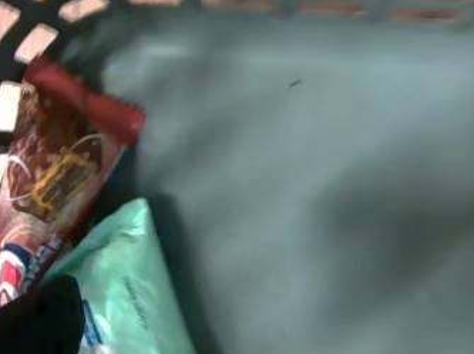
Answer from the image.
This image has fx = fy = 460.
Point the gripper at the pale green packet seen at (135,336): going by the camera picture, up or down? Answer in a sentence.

Going by the hand-eye camera, the hand must shift toward the pale green packet seen at (135,336) down.

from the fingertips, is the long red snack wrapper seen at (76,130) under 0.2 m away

yes

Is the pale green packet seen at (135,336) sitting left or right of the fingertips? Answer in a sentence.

From the hand's current position, the pale green packet seen at (135,336) is to the left.

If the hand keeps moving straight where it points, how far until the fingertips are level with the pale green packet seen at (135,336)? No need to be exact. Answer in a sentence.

In the gripper's forward direction, the gap from the tips to the pale green packet seen at (135,336) measures 0.06 m.

